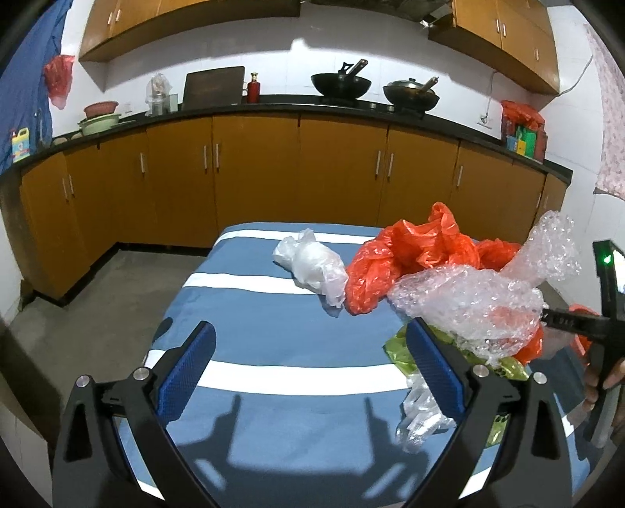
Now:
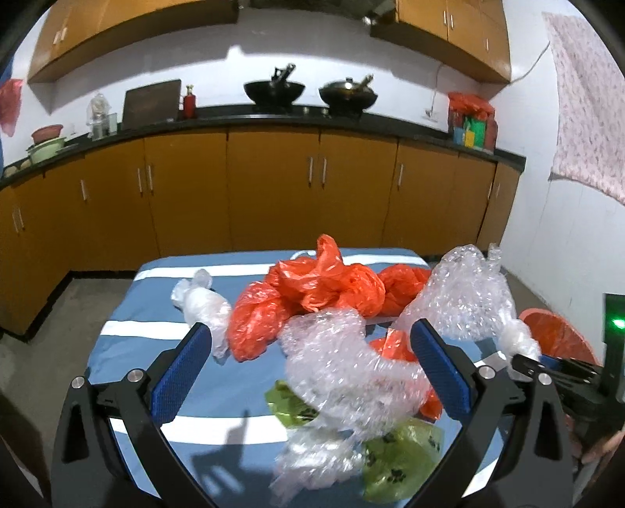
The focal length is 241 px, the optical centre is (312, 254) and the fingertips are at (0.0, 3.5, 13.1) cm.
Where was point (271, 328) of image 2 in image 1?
[385, 284]
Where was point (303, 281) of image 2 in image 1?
[424, 238]
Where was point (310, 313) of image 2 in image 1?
[425, 270]
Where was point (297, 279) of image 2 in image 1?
[419, 236]
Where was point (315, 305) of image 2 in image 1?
[429, 262]
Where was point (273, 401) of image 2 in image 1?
[392, 350]
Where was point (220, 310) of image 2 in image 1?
[340, 262]
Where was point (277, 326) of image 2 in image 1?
[390, 282]
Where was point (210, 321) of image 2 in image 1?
[334, 270]
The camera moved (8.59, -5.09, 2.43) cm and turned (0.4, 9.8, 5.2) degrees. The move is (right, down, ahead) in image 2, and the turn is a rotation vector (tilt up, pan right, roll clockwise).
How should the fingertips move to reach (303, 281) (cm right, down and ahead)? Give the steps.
In image 1: (424, 238)
Lens distortion: too large to triangulate
Depth ~ 23.2 cm
Right of the camera = (x - centre x) * depth / focal length = (303 - 312) * 23.2 / 241 = -0.9 cm
Down from the camera = (y - centre y) * depth / focal length = (281 - 254) * 23.2 / 241 = 2.6 cm
Offset = (right, down, depth) - fingertips = (-0.9, 2.6, 23.2) - (0.0, 3.5, 13.1) = (-0.9, -0.9, 10.1) cm
Between the fingers? no
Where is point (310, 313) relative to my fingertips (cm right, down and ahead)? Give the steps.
In image 1: (425, 270)
Lens distortion: too large to triangulate
Depth ~ 24.0 cm
Right of the camera ~ -0.2 cm
Down from the camera ~ 6.1 cm
Offset = (right, down, depth) - fingertips = (-0.2, 6.1, 24.0) - (0.0, 3.5, 13.1) = (-0.2, 2.6, 10.9) cm
Between the fingers? no
